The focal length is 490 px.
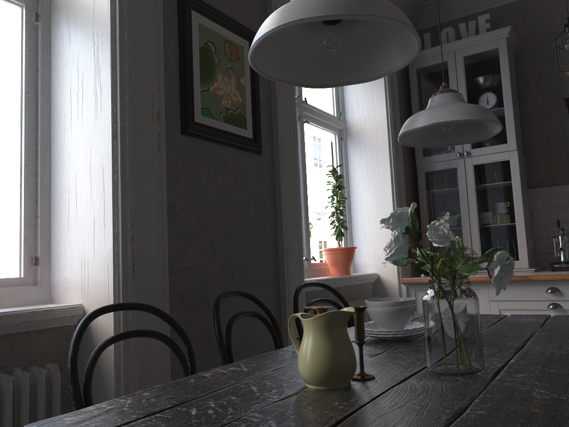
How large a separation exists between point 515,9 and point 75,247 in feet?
13.3

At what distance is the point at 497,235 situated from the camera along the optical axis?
3.81 m

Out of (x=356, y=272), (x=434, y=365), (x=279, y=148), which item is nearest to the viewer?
(x=434, y=365)

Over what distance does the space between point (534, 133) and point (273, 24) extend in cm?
369

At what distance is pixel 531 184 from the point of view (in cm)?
406

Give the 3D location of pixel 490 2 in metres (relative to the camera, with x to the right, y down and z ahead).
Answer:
(1.62, -1.85, 4.31)

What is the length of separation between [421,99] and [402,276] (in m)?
1.54

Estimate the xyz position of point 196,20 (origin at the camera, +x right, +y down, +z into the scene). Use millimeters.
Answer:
(-462, -818, 2090)

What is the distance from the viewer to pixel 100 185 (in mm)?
1694

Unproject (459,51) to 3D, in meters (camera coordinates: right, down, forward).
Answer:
(1.26, -1.32, 4.03)

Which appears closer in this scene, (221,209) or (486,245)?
(221,209)

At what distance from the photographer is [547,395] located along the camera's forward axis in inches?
37.5

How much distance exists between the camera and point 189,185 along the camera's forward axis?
1974 millimetres

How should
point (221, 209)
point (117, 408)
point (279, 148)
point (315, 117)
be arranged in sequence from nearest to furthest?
point (117, 408) < point (221, 209) < point (279, 148) < point (315, 117)

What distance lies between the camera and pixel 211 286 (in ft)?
6.63

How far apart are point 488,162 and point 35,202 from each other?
320cm

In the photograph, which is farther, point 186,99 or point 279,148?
point 279,148

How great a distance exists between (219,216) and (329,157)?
941cm

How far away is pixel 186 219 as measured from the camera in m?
1.94

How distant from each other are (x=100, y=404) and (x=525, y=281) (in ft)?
9.54

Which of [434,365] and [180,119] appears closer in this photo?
[434,365]

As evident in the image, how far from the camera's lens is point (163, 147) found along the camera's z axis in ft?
5.99

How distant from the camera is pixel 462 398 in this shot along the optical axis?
3.14ft
